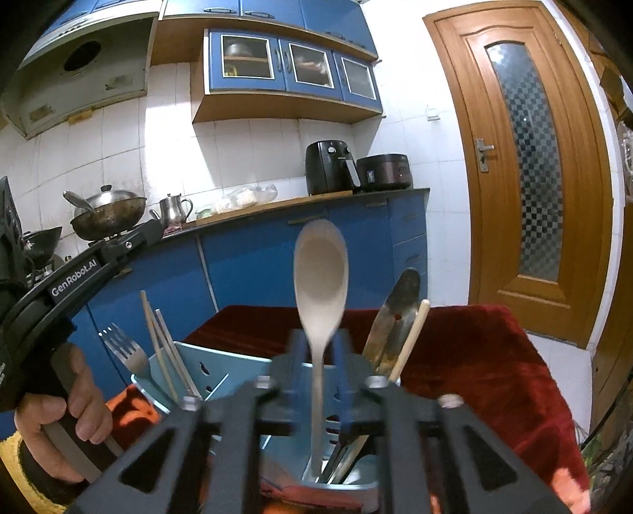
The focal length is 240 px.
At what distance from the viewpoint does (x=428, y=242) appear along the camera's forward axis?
4.574 ft

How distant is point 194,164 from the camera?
3.216 ft

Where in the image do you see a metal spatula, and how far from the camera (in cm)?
[396,316], 11.5 cm

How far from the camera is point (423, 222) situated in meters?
1.323

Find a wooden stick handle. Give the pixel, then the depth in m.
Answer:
(412, 336), 0.108 m

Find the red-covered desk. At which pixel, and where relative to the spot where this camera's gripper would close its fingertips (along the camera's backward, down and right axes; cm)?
[483, 356], offset (-10.7, 6.4, 20.3)

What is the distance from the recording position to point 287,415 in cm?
6.7

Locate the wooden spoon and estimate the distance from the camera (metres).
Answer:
[321,284], 0.127 metres

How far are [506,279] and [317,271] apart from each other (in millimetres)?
1382

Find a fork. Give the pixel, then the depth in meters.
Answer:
(125,350), 0.145 meters

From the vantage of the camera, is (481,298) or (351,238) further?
(481,298)

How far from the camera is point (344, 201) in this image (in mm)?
913

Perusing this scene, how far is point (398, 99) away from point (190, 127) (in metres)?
1.214

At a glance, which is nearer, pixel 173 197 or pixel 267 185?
pixel 173 197

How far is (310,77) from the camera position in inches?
36.27

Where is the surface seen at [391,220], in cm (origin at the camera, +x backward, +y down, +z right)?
(-112.4, -26.4, 36.3)

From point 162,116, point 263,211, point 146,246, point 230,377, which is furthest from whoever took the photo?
point 162,116

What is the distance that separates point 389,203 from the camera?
109.6 centimetres

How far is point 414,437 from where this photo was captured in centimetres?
5.0

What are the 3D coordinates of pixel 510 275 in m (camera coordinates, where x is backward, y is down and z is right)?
(-1.009, 0.004, 1.050)

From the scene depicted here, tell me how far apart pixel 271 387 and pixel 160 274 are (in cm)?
63.6

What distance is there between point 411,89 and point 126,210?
1.564 m

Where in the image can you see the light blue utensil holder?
(214,380)
